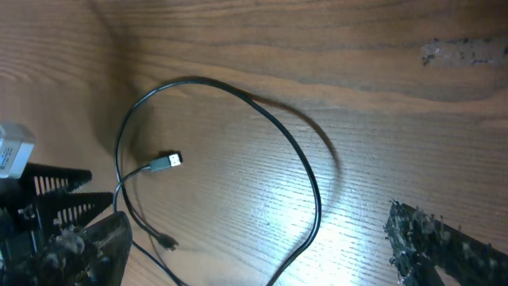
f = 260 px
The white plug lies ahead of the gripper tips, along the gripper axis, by 13.0 centimetres.
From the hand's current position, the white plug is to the left.
